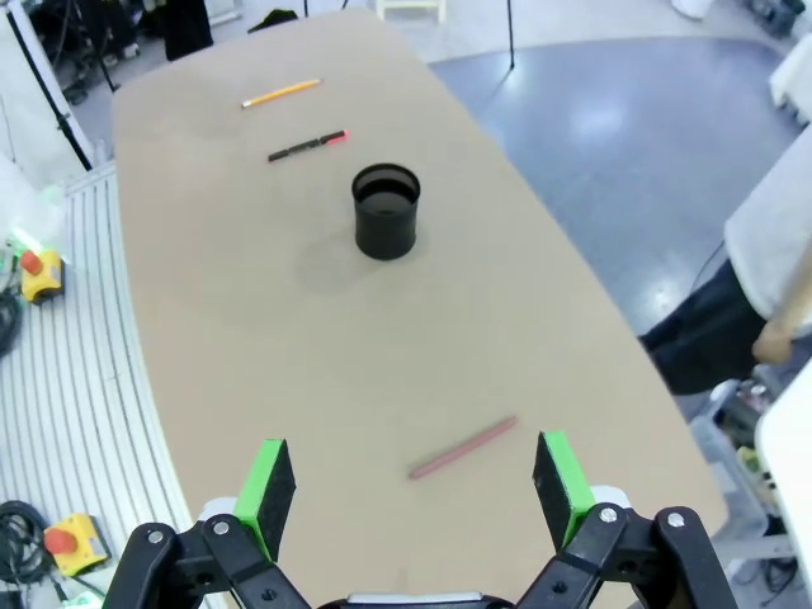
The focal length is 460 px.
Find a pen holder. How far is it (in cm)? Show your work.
Location: (385, 189)
Edge pixels: (385, 164), (385, 259)
Size in the image = 259 - 164 = 95 px
Real size ~ 12.3 cm
Depth = focal length * real size / size in the image = 460 * 12.3 / 95 = 59.6 cm
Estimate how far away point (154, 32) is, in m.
2.343
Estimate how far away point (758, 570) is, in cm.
121.5
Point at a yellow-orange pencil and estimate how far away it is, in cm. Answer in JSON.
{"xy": [308, 83], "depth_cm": 75.3}
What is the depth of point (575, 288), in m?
0.601
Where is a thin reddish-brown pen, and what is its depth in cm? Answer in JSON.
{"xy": [505, 424], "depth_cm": 51.6}
